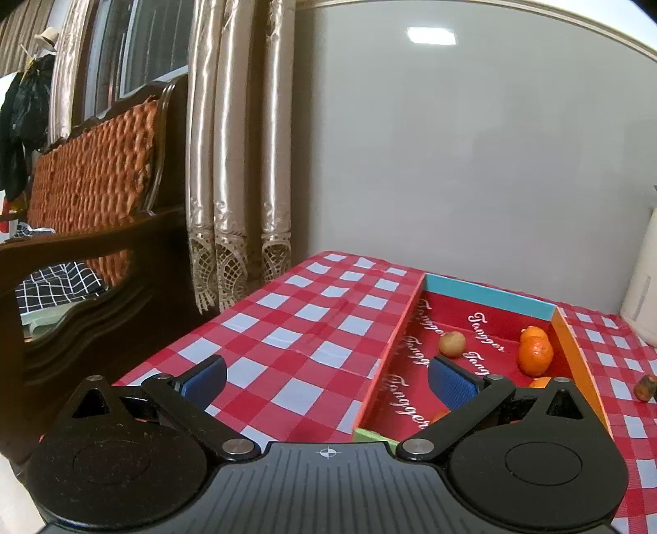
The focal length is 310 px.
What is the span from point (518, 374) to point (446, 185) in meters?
0.352

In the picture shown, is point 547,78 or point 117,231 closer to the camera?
point 547,78

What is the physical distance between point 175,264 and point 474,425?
0.683 metres

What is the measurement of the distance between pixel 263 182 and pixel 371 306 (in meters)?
0.326

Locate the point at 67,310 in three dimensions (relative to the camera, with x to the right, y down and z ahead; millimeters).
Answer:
(-534, 56, 457)

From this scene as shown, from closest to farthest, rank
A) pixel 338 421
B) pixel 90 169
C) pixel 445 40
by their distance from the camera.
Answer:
pixel 338 421 < pixel 445 40 < pixel 90 169

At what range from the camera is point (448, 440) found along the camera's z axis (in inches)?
2.43

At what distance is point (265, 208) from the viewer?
22.10 inches

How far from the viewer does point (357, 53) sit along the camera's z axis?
1.517 ft

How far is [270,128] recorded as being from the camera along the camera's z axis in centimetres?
50.2

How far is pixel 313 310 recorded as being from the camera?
36.3 cm

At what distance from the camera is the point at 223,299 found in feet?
1.879

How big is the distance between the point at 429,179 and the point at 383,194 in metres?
0.091

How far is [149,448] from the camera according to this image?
2.07 inches

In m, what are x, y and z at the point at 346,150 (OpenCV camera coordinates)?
(0.033, -0.251, 0.546)

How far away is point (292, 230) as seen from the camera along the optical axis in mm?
655

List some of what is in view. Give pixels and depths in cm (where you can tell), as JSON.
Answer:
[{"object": "small tan fruit", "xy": [451, 343], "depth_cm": 27.2}, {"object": "red box", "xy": [570, 362], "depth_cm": 20.5}, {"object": "dark wooden chair", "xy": [95, 263]}]

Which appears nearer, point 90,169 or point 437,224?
point 437,224
